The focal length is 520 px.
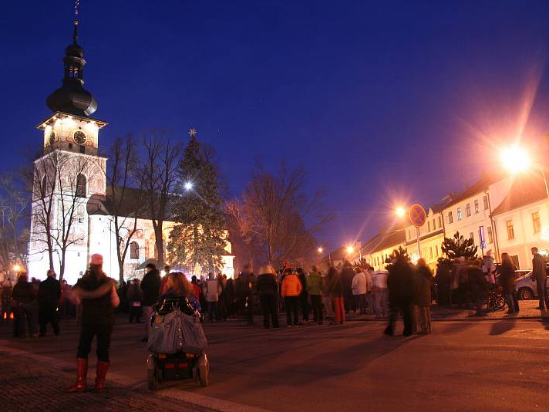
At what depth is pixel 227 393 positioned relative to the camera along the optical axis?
22.6 feet

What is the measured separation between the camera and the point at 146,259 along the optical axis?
239 feet

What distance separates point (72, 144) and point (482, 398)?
7857 centimetres

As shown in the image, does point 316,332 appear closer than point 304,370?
No

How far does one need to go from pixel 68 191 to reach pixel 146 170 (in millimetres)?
30319

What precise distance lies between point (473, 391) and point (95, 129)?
80.9m

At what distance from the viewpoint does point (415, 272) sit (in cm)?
1222

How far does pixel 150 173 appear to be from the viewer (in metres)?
41.9

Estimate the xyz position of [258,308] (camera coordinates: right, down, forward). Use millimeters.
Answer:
(-724, 4700, 24051)

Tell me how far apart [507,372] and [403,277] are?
5068 mm

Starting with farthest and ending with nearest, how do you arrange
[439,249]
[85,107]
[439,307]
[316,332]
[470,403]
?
1. [85,107]
2. [439,249]
3. [439,307]
4. [316,332]
5. [470,403]

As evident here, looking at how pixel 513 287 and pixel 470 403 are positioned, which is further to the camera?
pixel 513 287

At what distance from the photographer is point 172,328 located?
7.16 meters

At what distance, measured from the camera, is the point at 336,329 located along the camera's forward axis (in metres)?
14.6

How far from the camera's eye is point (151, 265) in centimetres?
1345

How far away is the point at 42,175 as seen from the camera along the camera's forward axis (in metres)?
45.4

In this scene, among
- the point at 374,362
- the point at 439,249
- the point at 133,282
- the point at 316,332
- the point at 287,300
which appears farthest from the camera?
the point at 439,249

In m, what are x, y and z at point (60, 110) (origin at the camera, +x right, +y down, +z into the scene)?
(-30.51, -13.58, 75.21)

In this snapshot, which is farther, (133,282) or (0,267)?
(0,267)

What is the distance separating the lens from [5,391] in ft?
24.7

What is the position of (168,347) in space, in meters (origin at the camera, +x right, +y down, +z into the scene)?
(-1.42, 1.90, 7.05)

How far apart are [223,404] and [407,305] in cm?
703

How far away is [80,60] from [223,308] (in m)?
66.4
